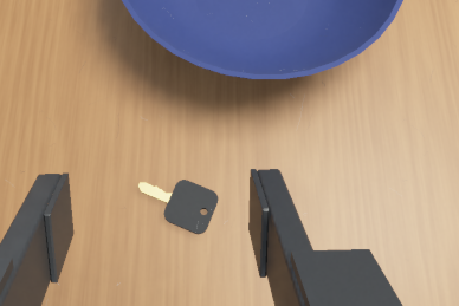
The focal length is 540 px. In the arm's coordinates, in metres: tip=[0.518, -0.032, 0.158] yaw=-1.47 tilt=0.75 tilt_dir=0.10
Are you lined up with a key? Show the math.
Key: at (186, 204)
Going straight down, the gripper lands at: (170, 263)
Offset right in the picture ≈ 0.009 m
Offset up in the picture ≈ 0.031 m
Picture right, in the arm's axes = (cos(yaw), sin(yaw)) = (cos(-1.47), sin(-1.47)) = (0.101, -0.995)
Picture up, in the arm's axes = (-sin(yaw), cos(yaw)) = (0.995, 0.101)
Move = offset right × picture right + offset up × picture up = 0.009 × (0.101, -0.995) + 0.031 × (0.995, 0.101) = (0.032, -0.006) m
Target = tip + move = (0.518, -0.032) + (0.032, -0.006) = (0.550, -0.038) m
Distance to move = √(0.032² + (-0.006)²) = 0.033 m
Lined up (within 0.02 m)? 0.033 ≥ 0.02, so no
